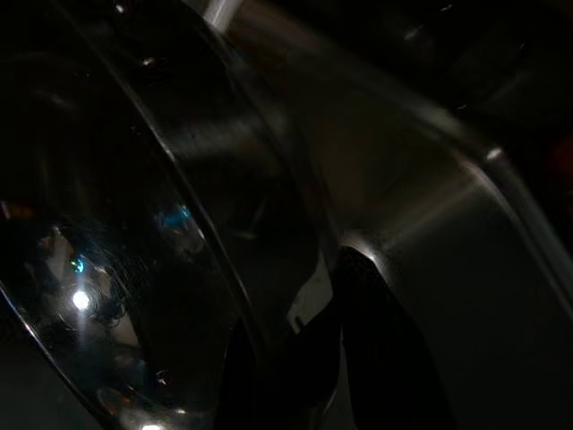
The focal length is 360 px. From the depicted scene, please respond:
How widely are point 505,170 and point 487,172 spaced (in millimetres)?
19

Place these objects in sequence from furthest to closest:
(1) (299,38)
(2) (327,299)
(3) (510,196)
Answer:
(3) (510,196) → (1) (299,38) → (2) (327,299)

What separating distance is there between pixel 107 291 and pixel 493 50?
429 millimetres

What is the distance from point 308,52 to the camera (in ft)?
1.02

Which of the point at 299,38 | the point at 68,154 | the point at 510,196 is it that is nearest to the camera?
the point at 68,154

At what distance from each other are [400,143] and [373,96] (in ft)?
0.21

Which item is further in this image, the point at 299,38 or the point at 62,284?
the point at 299,38

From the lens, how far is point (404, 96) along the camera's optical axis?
0.35 meters

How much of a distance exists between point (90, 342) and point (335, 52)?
0.28 metres

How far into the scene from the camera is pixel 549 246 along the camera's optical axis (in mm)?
352

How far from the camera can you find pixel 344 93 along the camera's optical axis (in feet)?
1.10

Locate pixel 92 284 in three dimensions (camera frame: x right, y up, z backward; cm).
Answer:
(-9.4, -3.8, -17.7)

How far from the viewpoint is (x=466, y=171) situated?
0.39 meters

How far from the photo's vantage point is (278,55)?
30.8cm

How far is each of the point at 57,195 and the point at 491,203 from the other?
0.39 meters

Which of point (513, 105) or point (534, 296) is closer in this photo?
point (534, 296)

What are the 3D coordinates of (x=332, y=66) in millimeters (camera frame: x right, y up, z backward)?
(42, 124, -319)

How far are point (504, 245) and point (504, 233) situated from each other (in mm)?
12

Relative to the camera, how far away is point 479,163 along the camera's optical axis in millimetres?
384

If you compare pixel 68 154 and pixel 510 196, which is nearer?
pixel 68 154

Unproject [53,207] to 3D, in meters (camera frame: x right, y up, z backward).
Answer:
(-0.109, 0.000, -0.169)

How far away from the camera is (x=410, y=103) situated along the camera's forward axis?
1.157ft

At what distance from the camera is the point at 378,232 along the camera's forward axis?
448mm
